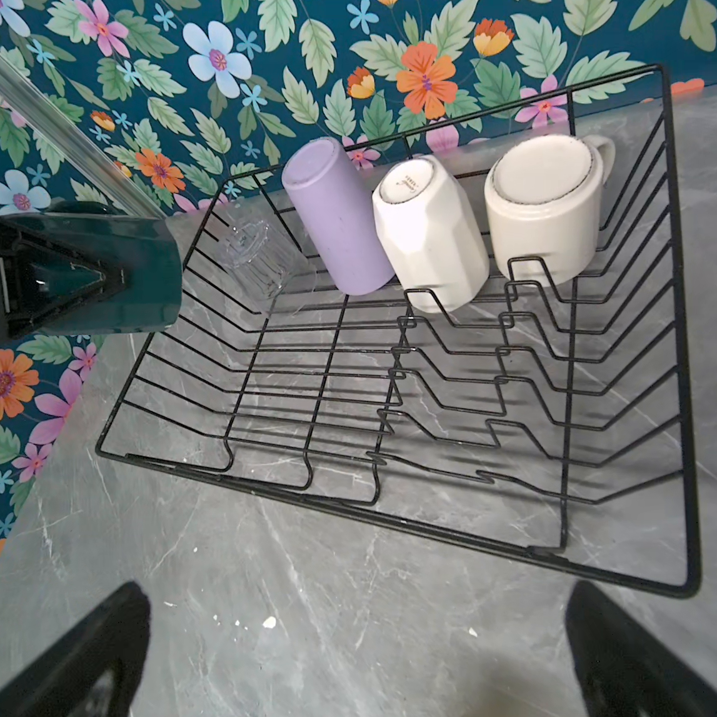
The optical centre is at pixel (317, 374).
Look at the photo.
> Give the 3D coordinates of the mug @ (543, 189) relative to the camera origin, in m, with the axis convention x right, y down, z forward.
(0.143, -0.118, 0.303)
